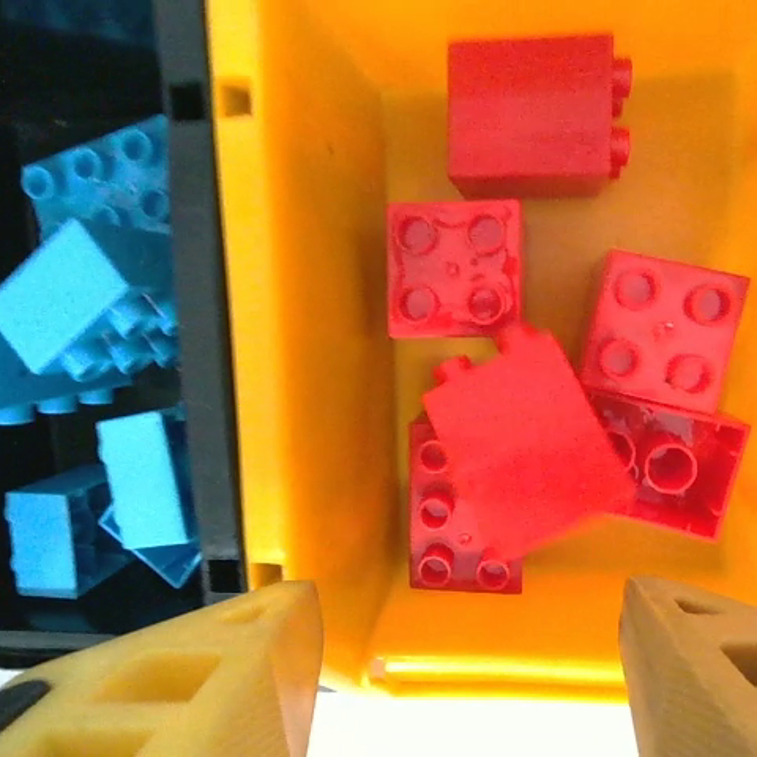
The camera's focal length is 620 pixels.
Lateral offset direction of the blue lego at (0, 393) relative to the TCP: left or right? Left, no doubt.
Lateral offset direction of the blue brick at (63, 552) relative to the TCP: left or right? Left, no doubt.
Lateral offset direction of the red lego at (533, 103) relative to the TCP: left or right? Right, no doubt.
